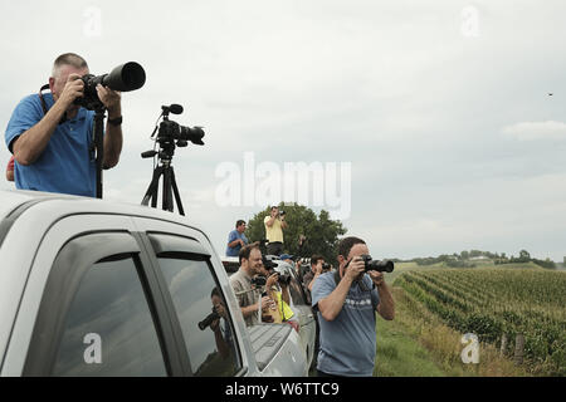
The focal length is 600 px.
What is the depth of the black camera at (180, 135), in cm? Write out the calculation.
Edges: (157, 129), (203, 139)
True size ~ 32.0 cm
Size in the image = sqrt((203 - 157)**2 + (139 - 129)**2) = 47 px
Depth = focal length * true size / size in the image = 600 * 32.0 / 47 = 408.5 cm
